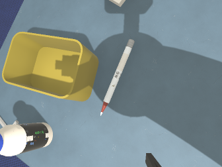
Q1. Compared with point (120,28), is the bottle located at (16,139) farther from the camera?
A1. No

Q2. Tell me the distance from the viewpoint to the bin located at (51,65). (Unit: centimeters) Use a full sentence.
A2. From where the picture was taken, the bin located at (51,65) is about 39.8 centimeters away.

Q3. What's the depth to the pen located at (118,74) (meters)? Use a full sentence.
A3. The camera is separated from the pen located at (118,74) by 0.357 meters.

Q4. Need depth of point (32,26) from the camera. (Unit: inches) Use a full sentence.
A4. From the viewpoint of this photo, point (32,26) is 16.8 inches away.

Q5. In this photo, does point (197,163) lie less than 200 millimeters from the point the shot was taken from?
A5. No

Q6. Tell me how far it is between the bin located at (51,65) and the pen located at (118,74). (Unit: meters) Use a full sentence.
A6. The segment joining the bin located at (51,65) and the pen located at (118,74) has a length of 0.139 meters.

